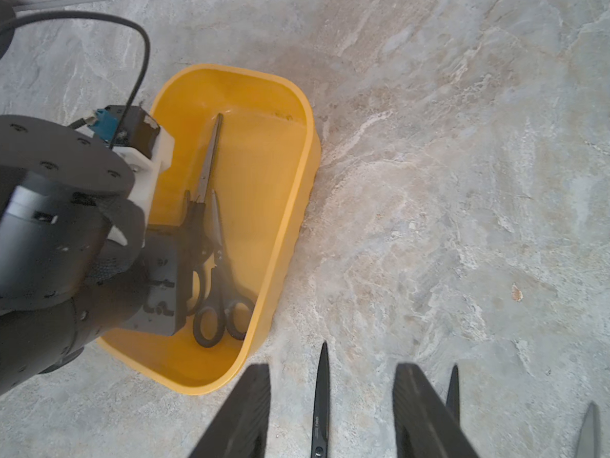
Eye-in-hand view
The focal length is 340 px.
Q: Left or right: where is the slim black-handled steel scissors seen at column 224, row 299 relative to the jaws?
A: left
Q: What distance is the slim black-handled steel scissors seen at column 224, row 299 from the camera at (centimetres)?
A: 33.9
